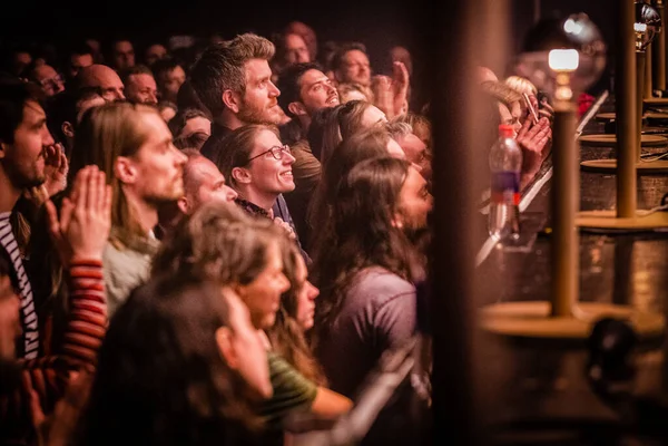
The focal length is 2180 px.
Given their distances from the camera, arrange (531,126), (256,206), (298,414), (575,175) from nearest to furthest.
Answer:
(575,175), (298,414), (256,206), (531,126)

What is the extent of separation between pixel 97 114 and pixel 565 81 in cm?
176

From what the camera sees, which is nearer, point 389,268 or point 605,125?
point 389,268

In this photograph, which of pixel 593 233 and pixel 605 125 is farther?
pixel 605 125

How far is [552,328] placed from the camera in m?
3.01

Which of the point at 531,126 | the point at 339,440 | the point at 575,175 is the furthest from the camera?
the point at 531,126

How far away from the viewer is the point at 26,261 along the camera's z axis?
4.50 metres

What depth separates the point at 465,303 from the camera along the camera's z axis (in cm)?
310

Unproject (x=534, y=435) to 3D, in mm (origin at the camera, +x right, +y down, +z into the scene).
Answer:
(244, 258, 2647)

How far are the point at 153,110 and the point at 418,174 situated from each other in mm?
1172

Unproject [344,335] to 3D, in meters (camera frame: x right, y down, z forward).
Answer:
(0.03, 0.28, 5.36)

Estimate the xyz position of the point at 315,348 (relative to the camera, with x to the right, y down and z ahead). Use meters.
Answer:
(-0.04, 0.30, 5.20)

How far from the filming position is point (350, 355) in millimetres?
5335

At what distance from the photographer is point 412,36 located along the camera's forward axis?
5103 mm

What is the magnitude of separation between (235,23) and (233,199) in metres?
0.40

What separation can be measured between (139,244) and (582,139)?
2.92m

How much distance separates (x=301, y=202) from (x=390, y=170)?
0.24 meters

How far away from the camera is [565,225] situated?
3.04m

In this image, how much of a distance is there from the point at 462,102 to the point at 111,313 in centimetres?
129

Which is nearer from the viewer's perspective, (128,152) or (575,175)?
(575,175)

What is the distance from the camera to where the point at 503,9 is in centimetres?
993

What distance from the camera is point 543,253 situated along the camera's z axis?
3989 mm

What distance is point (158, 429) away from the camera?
13.7ft
